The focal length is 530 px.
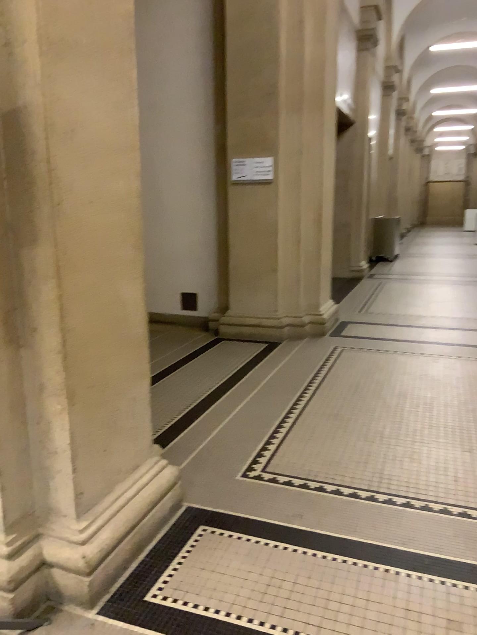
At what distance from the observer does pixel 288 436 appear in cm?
317

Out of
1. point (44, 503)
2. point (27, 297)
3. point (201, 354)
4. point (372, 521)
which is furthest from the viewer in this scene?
point (201, 354)

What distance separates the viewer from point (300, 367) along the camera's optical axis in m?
4.52

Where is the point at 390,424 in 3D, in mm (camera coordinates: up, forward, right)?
(-682, 3326, 944)

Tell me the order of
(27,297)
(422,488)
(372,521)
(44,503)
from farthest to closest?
1. (422,488)
2. (372,521)
3. (44,503)
4. (27,297)

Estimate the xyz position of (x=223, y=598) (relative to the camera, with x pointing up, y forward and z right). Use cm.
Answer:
(-100, 188, -6)

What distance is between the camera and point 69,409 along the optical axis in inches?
71.7

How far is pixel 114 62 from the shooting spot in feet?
6.24

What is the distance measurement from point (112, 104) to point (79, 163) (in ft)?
0.99

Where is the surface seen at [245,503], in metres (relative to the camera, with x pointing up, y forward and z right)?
(-0.87, 2.46, 0.03)

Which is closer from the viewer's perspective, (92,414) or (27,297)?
(27,297)

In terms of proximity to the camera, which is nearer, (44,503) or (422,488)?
(44,503)

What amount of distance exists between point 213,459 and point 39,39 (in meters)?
2.13

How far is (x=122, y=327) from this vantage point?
2.08m

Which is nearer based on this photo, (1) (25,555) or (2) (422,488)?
(1) (25,555)

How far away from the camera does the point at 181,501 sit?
8.13 feet

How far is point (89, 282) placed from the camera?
1.85m

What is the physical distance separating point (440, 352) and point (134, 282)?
362 centimetres

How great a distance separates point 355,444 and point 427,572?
1.09m

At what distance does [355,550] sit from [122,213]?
1.62 metres

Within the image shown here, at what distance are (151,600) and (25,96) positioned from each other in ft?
5.64

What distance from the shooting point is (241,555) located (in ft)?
6.92

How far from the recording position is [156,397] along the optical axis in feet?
12.7
